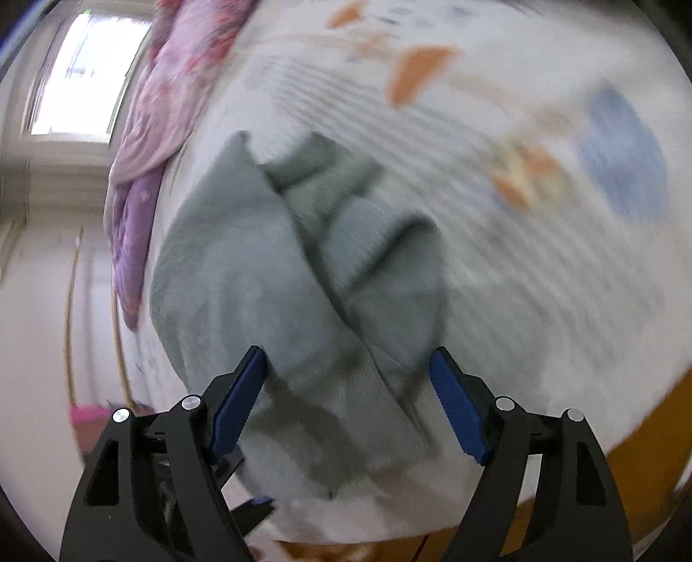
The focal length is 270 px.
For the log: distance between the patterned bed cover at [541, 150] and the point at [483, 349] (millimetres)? Just about 79 mm.
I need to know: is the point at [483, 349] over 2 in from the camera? Yes
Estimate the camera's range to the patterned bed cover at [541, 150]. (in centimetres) Approximately 6.9 cm.
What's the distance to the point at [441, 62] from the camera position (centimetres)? Approximately 9.0 cm.
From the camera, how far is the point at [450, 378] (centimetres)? Somewhere near 8.7 cm.
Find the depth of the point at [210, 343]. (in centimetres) The point at [210, 343] sits about 13.7 cm away.
